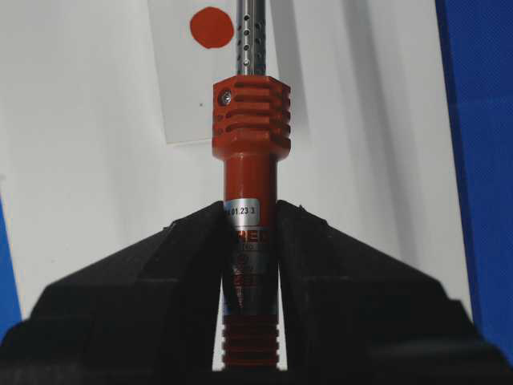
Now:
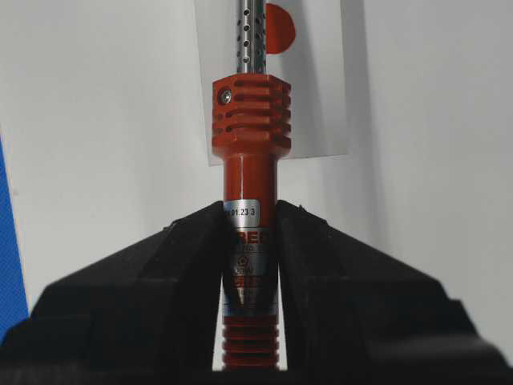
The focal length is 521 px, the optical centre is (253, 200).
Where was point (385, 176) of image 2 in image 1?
[327, 155]
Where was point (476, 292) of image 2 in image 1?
[411, 252]
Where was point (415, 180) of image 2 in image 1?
[352, 158]
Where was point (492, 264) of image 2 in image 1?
[423, 227]
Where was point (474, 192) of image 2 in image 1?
[403, 166]
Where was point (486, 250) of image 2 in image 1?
[417, 216]
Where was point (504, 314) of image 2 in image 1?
[436, 271]
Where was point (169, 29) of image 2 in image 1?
[139, 38]
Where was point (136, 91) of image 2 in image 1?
[113, 91]
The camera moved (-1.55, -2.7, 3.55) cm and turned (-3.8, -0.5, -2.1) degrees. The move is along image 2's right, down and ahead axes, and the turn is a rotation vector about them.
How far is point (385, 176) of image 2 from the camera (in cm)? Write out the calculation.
Same point in image 1: (327, 155)
Lens distortion: small
Corrected for the turn = (327, 155) rotated by (3.8, 0.5, 2.1) degrees = (334, 123)
Parallax in y = 123 - 176 = -53 px
Pixels from centre = 123 - 200 = -77 px
Depth = (focal length * move down - pixels from centre * move ahead) / parallax = (521 * (-2.7) - (-77) * 3.55) / (-53) = (-1406.7 - (-273.35)) / (-53) = -1133.35 / (-53) = 21.4 cm
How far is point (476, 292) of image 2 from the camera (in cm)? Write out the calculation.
Same point in image 1: (411, 252)
Lens distortion: small
Corrected for the turn = (411, 252) rotated by (3.8, 0.5, 2.1) degrees = (414, 223)
Parallax in y = 223 - 292 = -69 px
Pixels from centre = 223 - 200 = 23 px
Depth = (focal length * move down - pixels from centre * move ahead) / parallax = (521 * (-2.7) - 23 * 3.55) / (-69) = (-1406.7 - 81.65) / (-69) = -1488.35 / (-69) = 21.6 cm
